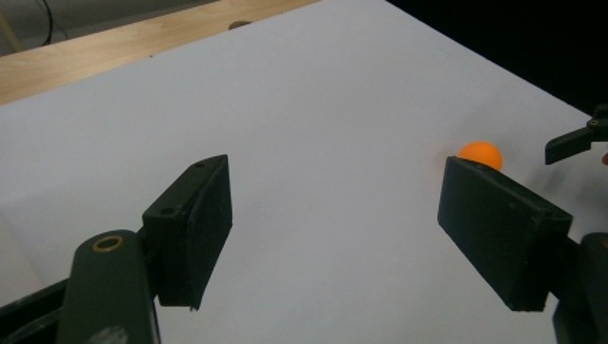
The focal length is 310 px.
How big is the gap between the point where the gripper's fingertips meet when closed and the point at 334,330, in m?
0.145

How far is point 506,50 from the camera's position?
574mm

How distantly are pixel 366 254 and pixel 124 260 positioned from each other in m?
0.211

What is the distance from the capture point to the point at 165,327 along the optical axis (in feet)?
0.639

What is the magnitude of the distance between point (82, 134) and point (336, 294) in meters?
0.253

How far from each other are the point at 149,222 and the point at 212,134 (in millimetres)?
238

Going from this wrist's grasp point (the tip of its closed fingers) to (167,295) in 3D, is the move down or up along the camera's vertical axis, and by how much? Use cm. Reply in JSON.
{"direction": "down", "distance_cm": 2.7}

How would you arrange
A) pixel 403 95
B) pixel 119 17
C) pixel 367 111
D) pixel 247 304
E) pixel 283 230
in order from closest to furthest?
pixel 247 304, pixel 283 230, pixel 367 111, pixel 403 95, pixel 119 17

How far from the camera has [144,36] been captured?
0.397m

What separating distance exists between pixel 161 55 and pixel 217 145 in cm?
14.7

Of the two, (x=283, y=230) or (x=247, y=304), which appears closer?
(x=247, y=304)

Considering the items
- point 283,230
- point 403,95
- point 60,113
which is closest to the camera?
point 283,230

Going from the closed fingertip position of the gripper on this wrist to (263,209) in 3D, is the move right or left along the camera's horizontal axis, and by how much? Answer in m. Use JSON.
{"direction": "left", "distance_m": 0.043}

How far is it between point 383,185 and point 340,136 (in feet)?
0.222

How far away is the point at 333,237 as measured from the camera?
0.252m

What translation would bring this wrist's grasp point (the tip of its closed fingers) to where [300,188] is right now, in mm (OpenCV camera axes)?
(-13, 12, 163)

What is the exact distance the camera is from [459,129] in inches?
14.25

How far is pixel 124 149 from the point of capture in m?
0.267

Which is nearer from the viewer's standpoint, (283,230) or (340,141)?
(283,230)

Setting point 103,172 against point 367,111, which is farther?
point 367,111

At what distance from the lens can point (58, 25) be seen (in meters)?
1.323

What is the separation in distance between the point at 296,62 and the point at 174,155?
19.4 centimetres

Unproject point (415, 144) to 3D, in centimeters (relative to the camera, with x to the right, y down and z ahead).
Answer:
(11.9, -3.0, 33.4)

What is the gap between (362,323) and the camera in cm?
21.6

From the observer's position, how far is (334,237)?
0.827 ft

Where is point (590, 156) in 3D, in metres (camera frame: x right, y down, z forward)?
(0.343, -0.018, 0.371)

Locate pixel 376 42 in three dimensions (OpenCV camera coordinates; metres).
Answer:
(0.103, -0.185, 0.443)
